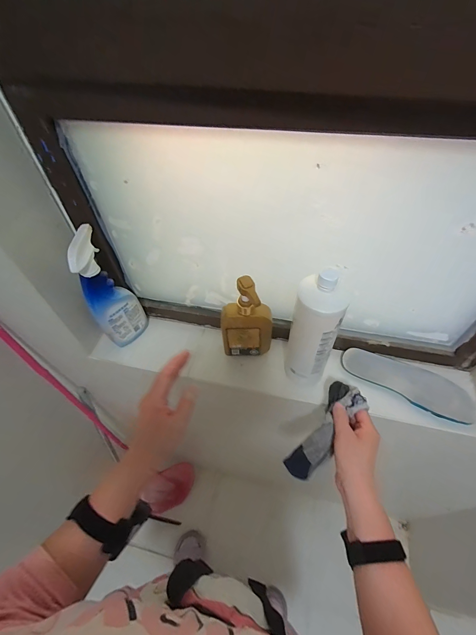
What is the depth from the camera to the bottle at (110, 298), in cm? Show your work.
Opposite edges: (71, 240), (136, 339)
True size parallel to the image plane ~ 22.3 cm
Size in pixels = sqrt((136 - 71)**2 + (339 - 240)**2) = 118 px
Focal length ~ 300 px
Distance = focal length * true size / size in pixels = 300 * 22.3 / 118 = 56.7 cm
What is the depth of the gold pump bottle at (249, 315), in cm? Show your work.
Opposite edges: (246, 275), (246, 355)
True size parallel to the image plane ~ 14.2 cm
Size in pixels = 355 - 275 = 80 px
Distance = focal length * true size / size in pixels = 300 * 14.2 / 80 = 53.2 cm
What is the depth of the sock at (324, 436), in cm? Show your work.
Opposite edges: (356, 387), (288, 472)
True size parallel to the image plane ~ 17.7 cm
Size in pixels = sqrt((356 - 288)**2 + (472 - 387)**2) = 109 px
Distance = focal length * true size / size in pixels = 300 * 17.7 / 109 = 48.7 cm
